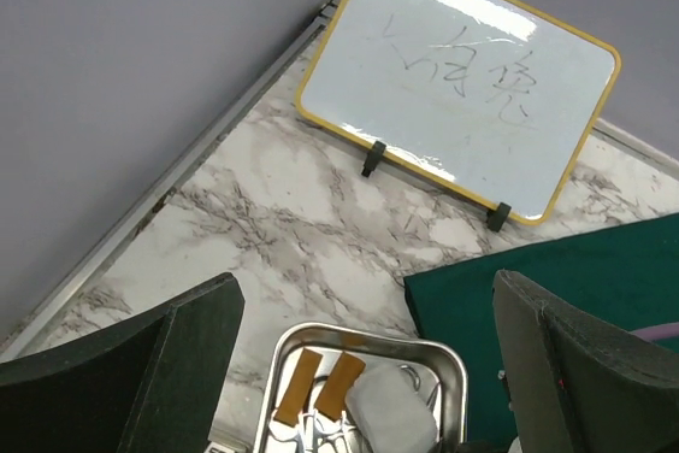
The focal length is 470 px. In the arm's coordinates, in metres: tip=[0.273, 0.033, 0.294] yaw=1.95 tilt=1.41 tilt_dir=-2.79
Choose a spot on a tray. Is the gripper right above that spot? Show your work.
Tray: at (440, 368)
Spot straight below the gripper: (304, 417)
Gap right in the picture ≈ 0.115 m
Gap up in the picture ≈ 0.042 m
Picture right, in the arm's axes = (cos(yaw), sin(yaw)) = (cos(1.95), sin(1.95)) = (-0.370, 0.929)
Picture up, in the arm's axes = (-sin(yaw), cos(yaw)) = (-0.929, -0.370)
Move = gap right · picture right + gap up · picture up = 0.115 · (-0.370, 0.929) + 0.042 · (-0.929, -0.370) = (-0.082, 0.091) m
Goal = tip + move = (0.273, 0.033) + (-0.082, 0.091) = (0.191, 0.124) m
Length of the move = √((-0.082)² + 0.091²) = 0.122 m
Lined up (within 0.02 m)? 0.122 ≥ 0.02, so no
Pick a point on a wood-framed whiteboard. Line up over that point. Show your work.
Wood-framed whiteboard: at (483, 92)
Spot straight below the gripper: (304, 417)
Gap right in the picture ≈ 0.154 m
Gap up in the picture ≈ 0.314 m
Picture right, in the arm's axes = (cos(yaw), sin(yaw)) = (cos(1.95), sin(1.95)) = (-0.370, 0.929)
Picture up, in the arm's axes = (-sin(yaw), cos(yaw)) = (-0.929, -0.370)
Move = gap right · picture right + gap up · picture up = 0.154 · (-0.370, 0.929) + 0.314 · (-0.929, -0.370) = (-0.349, 0.027) m
Goal = tip + move = (0.273, 0.033) + (-0.349, 0.027) = (-0.076, 0.060) m
Length of the move = √((-0.349)² + 0.027²) = 0.350 m
Lined up before moving (within 0.02 m)? 0.350 ≥ 0.02, so no
